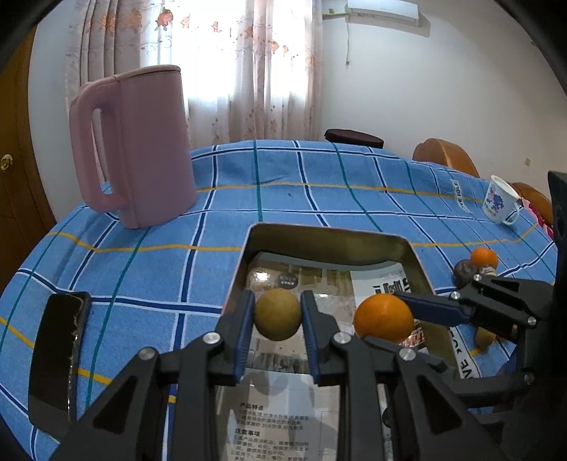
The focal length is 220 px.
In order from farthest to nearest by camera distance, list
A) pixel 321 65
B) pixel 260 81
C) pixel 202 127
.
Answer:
pixel 321 65 → pixel 260 81 → pixel 202 127

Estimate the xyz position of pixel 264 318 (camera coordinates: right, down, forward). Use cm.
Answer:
(-0.6, 3.7, 10.2)

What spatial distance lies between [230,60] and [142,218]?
1233 millimetres

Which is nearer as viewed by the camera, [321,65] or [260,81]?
[260,81]

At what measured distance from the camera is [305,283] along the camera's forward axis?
0.639ft

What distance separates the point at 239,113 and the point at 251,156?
1.047 m

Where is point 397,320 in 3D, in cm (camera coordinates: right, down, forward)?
(7.0, 4.5, 10.6)

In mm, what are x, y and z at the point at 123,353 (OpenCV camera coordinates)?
(-122, 88, 123)

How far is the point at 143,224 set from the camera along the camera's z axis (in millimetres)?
256

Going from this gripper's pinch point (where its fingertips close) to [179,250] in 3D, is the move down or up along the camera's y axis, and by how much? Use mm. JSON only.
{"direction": "up", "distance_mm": 26}

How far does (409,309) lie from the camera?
11.8 cm

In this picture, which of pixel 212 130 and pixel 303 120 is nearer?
pixel 212 130

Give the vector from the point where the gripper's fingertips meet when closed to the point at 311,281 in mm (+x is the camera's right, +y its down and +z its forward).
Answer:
(32, 1, 66)

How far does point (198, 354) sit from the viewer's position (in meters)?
0.066

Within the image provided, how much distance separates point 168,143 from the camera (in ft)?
0.767

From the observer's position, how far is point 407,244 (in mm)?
174

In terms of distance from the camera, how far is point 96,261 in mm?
196

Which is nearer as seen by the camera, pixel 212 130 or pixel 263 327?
pixel 263 327

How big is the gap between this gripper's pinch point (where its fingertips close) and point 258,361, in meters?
0.050

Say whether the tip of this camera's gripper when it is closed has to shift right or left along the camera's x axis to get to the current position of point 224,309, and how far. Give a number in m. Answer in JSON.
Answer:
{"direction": "left", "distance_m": 0.031}

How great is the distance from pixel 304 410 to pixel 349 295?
0.356 ft

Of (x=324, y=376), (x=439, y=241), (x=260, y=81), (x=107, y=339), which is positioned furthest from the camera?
(x=260, y=81)

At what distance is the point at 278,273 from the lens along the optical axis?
20.0cm

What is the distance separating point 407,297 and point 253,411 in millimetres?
123

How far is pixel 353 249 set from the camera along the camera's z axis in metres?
0.196

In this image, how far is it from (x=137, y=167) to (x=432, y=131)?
268.1 cm

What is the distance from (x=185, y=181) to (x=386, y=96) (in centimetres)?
251.3
